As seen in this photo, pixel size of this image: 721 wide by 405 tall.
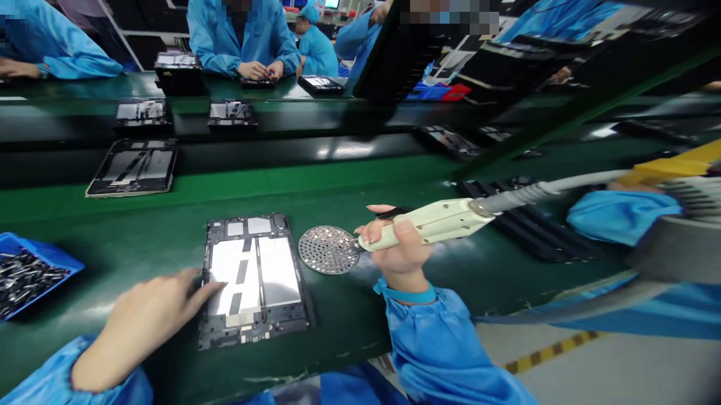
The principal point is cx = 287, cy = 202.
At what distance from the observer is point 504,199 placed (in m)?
0.125

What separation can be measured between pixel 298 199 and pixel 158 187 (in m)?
0.319

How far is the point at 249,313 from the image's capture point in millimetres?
254

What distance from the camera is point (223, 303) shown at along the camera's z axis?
26.5 centimetres

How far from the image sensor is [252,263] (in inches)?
11.83

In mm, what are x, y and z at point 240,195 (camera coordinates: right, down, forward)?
(-112, -22, 426)

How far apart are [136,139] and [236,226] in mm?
467

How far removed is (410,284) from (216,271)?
10.96 inches

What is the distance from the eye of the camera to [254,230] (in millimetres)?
340

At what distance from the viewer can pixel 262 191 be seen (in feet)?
1.443

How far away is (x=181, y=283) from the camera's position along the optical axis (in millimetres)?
209

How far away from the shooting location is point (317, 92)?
835 mm

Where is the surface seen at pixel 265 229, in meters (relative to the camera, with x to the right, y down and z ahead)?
(-0.042, 0.067, 0.343)

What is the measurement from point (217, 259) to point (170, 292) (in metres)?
0.111

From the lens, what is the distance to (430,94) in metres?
0.879

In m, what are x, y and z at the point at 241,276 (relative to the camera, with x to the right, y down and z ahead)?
(-0.074, 0.159, 0.287)
